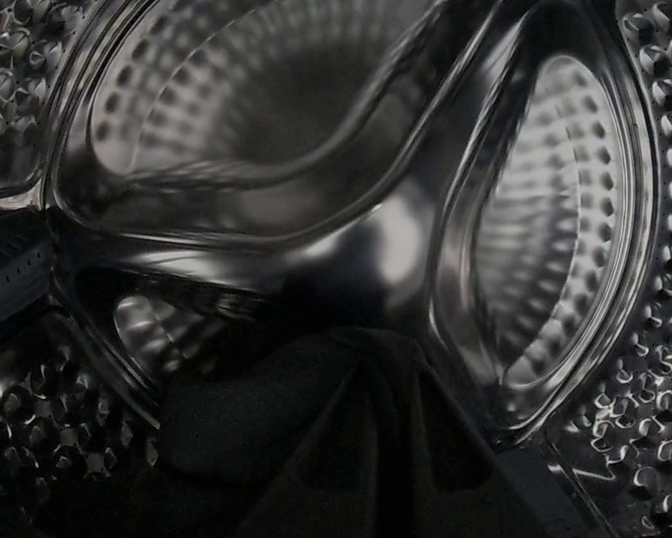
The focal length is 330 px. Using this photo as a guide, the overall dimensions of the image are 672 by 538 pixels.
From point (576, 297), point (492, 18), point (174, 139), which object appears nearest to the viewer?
point (492, 18)

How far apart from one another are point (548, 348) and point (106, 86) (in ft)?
1.408

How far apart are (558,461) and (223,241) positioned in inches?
12.79

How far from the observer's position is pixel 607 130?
0.642 feet

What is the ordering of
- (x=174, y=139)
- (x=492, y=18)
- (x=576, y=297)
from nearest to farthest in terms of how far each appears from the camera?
(x=492, y=18) → (x=174, y=139) → (x=576, y=297)

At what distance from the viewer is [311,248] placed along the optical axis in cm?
18.8

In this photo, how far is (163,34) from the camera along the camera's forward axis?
0.185 meters

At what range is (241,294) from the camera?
0.210m

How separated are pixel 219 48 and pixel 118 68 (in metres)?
0.080

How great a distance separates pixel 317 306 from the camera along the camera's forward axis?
0.200 meters

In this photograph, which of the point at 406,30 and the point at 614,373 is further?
the point at 614,373

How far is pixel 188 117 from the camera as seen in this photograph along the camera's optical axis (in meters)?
0.205

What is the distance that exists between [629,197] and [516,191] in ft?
0.403

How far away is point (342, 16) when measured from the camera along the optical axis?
17.7 centimetres

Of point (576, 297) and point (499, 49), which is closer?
point (499, 49)

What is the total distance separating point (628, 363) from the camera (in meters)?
0.224

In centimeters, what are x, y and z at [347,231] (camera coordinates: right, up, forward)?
(0.6, 2.0, 18.4)

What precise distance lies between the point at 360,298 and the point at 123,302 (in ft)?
0.636

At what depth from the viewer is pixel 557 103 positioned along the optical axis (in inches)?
7.64

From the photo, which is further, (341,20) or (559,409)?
(559,409)

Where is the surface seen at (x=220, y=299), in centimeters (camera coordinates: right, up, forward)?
(-7.6, -2.2, 22.1)

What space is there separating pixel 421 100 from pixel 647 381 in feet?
0.932

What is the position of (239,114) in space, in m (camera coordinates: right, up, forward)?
(-0.065, 0.097, 0.197)
